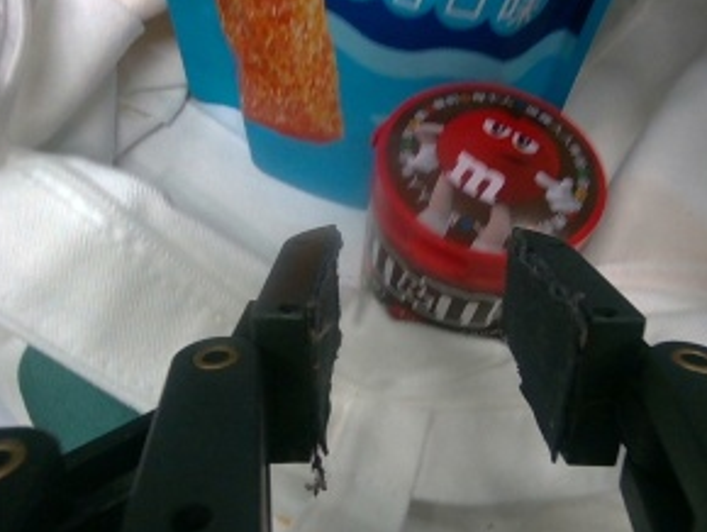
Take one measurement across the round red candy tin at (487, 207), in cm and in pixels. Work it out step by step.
Real size: about 7.3 cm
Edge pixels: (479, 330), (495, 86)
Size in pixels = sqrt((495 - 479)^2 + (330 - 86)^2) = 245 px
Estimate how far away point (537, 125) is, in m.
0.153
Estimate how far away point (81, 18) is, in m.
0.198
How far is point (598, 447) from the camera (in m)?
0.073
